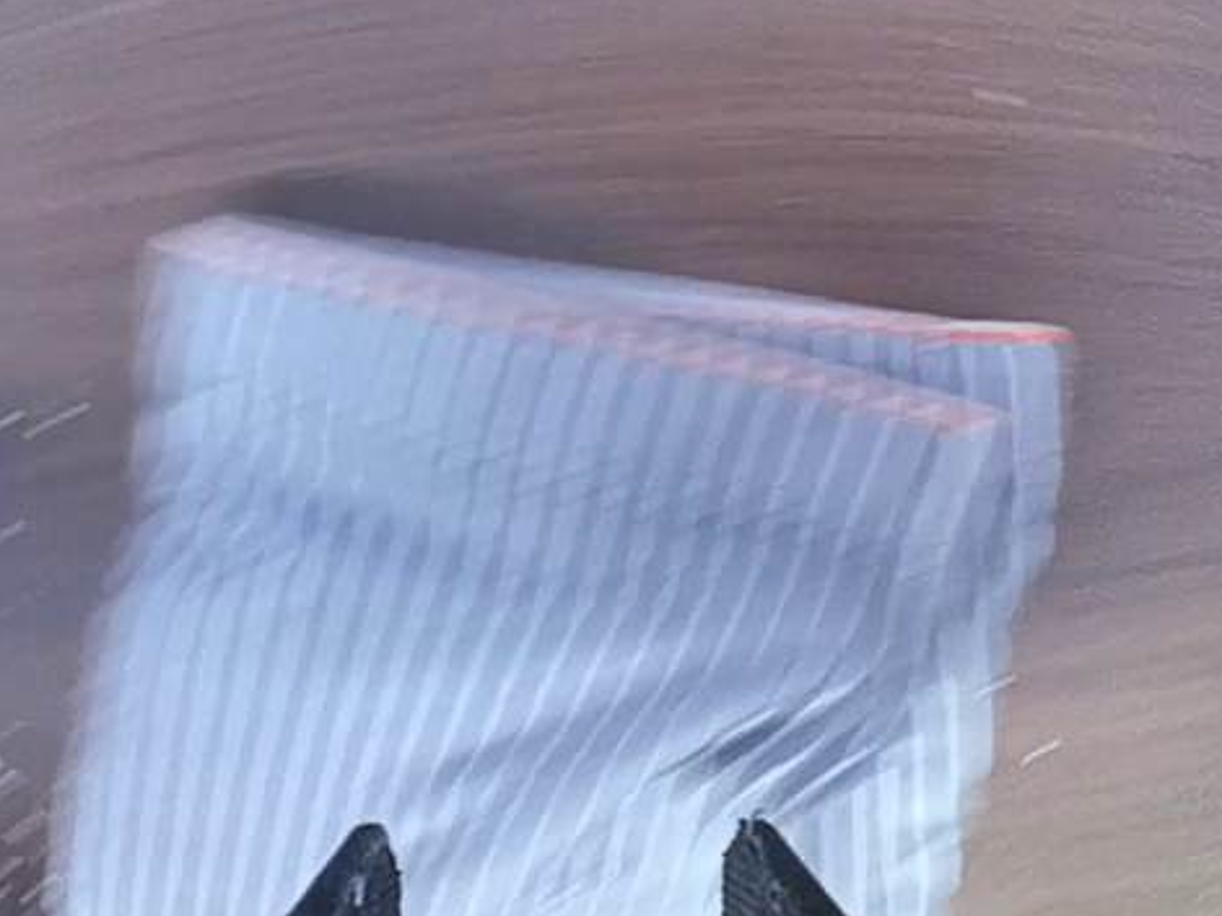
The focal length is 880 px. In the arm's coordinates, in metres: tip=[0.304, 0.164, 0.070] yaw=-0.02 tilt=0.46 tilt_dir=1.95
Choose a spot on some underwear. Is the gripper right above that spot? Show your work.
Underwear: at (564, 530)
Spot straight below the gripper: (617, 715)
Gap right in the picture ≈ -0.010 m
Gap up in the picture ≈ 0.033 m
Picture right, in the arm's axes = (cos(yaw), sin(yaw)) = (cos(-0.02), sin(-0.02)) = (1.000, -0.020)
Picture up, in the arm's axes = (-sin(yaw), cos(yaw)) = (0.020, 1.000)
Move = gap right × picture right + gap up × picture up = -0.010 × (1.000, -0.020) + 0.033 × (0.020, 1.000) = (-0.009, 0.033) m
Target = tip + move = (0.304, 0.164) + (-0.009, 0.033) = (0.295, 0.197) m
Distance to move = √((-0.009)² + 0.033²) = 0.034 m
Lined up (within 0.02 m)? 0.034 ≥ 0.02, so no
